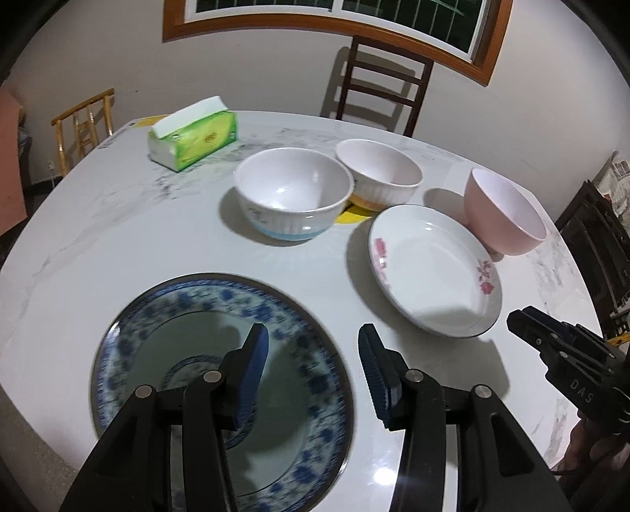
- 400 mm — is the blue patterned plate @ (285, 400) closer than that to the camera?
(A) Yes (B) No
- (A)
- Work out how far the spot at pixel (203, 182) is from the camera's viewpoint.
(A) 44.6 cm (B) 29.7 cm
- (B)
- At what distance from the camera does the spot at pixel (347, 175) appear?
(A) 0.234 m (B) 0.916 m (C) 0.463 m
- (A)
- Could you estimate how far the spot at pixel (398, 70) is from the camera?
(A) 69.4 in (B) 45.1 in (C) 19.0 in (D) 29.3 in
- (D)
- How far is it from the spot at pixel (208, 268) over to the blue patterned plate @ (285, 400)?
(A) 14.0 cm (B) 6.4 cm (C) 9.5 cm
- (A)
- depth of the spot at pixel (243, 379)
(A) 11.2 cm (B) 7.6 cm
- (B)
